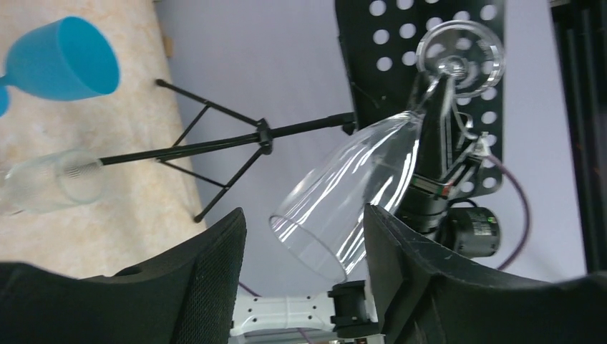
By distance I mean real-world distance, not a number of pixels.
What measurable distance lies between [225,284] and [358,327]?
19.65 inches

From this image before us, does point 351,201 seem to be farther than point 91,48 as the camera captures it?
No

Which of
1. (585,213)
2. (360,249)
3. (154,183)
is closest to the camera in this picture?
(360,249)

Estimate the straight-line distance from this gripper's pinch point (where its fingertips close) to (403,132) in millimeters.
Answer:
91

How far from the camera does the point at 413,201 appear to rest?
0.292 metres

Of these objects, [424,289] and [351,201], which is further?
[351,201]

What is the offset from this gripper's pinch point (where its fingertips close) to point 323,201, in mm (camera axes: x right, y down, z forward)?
(8, -4, 14)

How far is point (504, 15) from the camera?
1.600 ft

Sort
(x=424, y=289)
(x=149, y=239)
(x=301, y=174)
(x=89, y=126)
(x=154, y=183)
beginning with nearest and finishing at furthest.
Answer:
(x=424, y=289)
(x=89, y=126)
(x=149, y=239)
(x=154, y=183)
(x=301, y=174)

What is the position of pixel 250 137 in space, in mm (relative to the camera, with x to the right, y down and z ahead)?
(-110, -66, 590)

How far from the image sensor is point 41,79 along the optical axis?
0.323 m

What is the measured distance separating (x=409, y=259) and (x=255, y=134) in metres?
0.533

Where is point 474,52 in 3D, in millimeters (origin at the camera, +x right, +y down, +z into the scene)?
(130, -93, 240)

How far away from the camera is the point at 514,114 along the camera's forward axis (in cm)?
73.3

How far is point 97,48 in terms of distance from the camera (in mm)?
373

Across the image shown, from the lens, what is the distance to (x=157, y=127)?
707mm

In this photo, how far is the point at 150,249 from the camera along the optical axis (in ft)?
2.016

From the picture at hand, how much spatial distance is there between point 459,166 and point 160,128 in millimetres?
662

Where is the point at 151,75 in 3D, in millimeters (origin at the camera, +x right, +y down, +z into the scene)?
(-369, -226, 720)

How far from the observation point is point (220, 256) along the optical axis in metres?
0.100

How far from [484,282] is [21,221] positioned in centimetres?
52.6

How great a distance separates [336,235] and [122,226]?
20.84 inches

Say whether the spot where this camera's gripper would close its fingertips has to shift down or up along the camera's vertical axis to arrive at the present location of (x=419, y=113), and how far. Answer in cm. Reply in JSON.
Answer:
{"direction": "up", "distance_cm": 6.3}

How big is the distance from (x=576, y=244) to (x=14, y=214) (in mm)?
1103

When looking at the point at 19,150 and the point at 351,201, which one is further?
the point at 19,150

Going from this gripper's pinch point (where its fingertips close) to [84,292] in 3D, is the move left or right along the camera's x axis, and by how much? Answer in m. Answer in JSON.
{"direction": "left", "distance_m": 0.032}

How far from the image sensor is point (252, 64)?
835 millimetres
